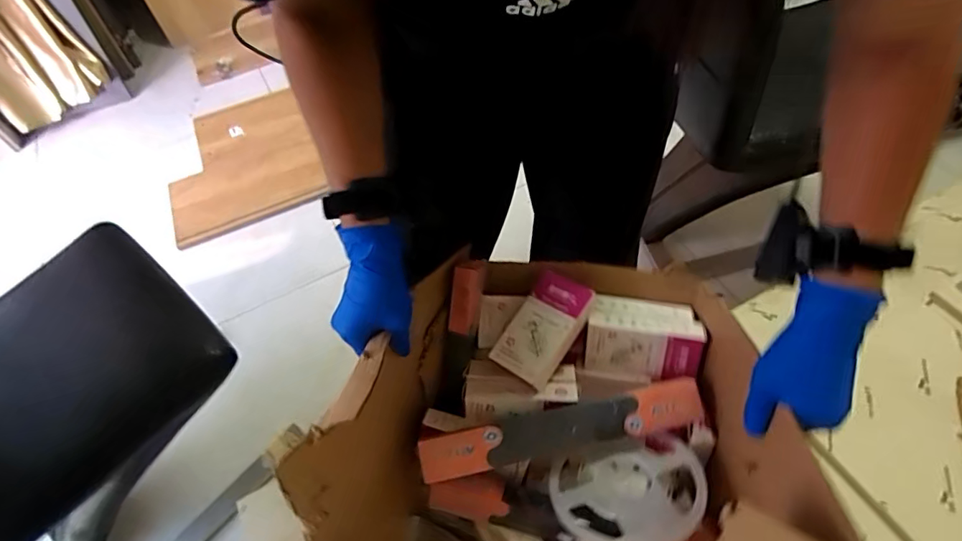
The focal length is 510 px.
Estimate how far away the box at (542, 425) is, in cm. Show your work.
Endpoints: (420, 462), (700, 398)
Real size: about 30.3 cm
Apparent size = sqrt((700 - 420)^2 + (462 - 398)^2) = 287 px
Distance = focal length * real size / apparent size = 510 * 30.3 / 287 = 53.8 cm
